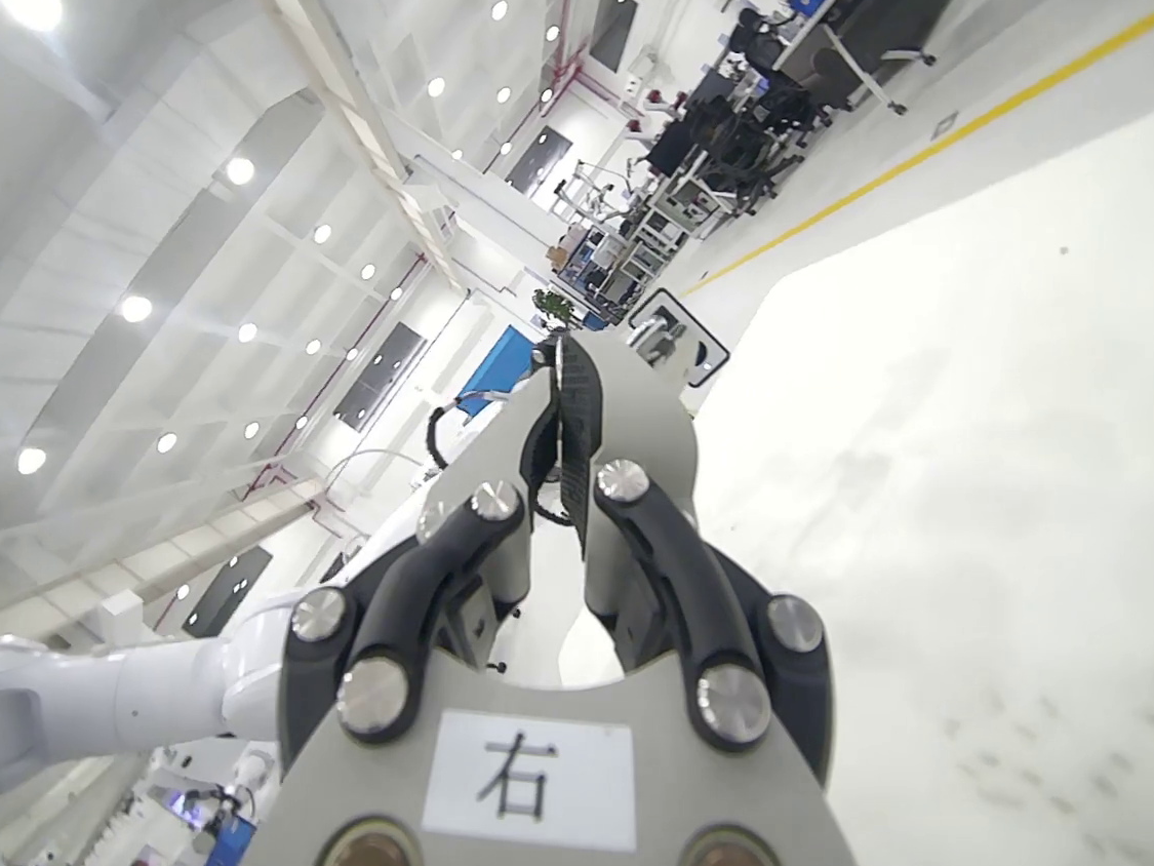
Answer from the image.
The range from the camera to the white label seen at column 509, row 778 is 2.0 inches.
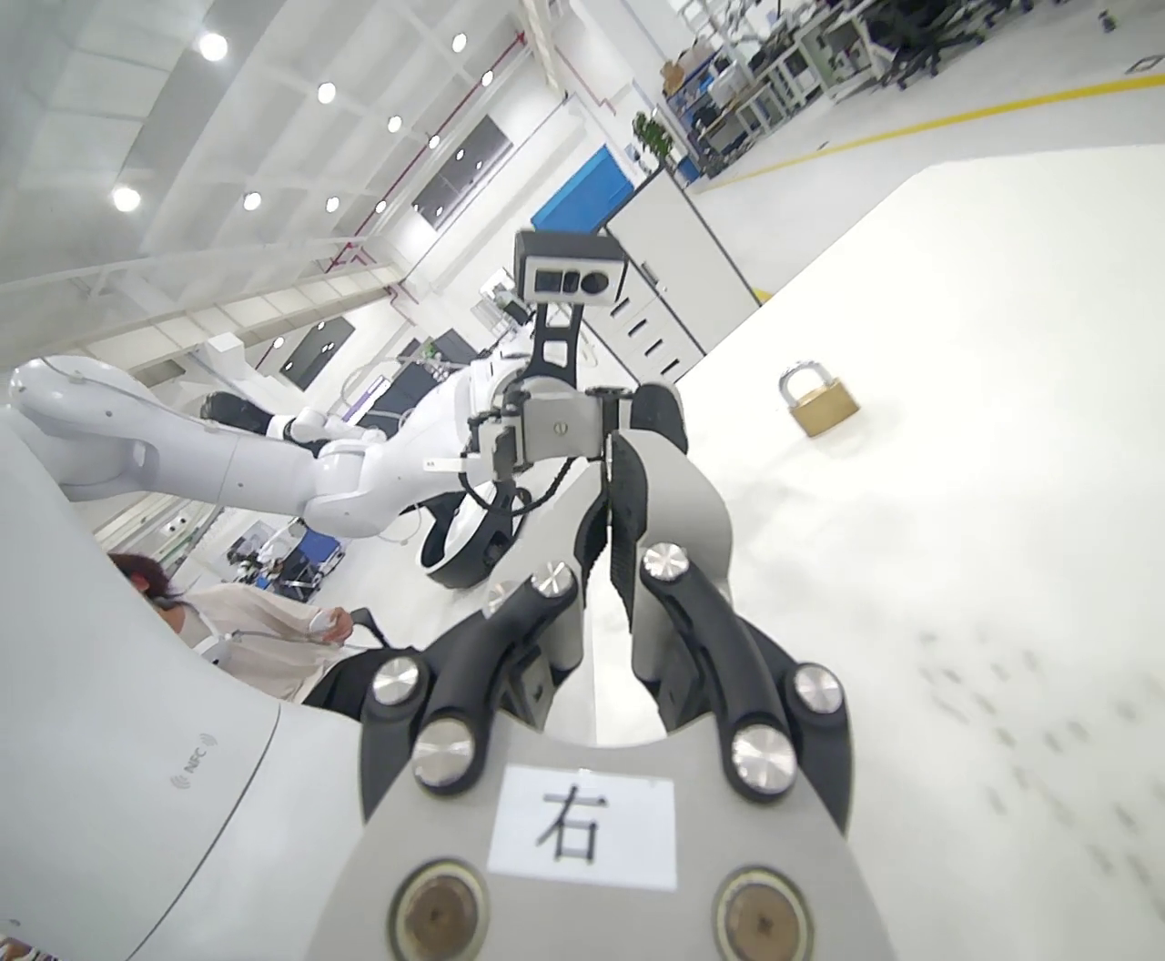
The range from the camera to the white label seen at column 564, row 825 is 2.0 inches.
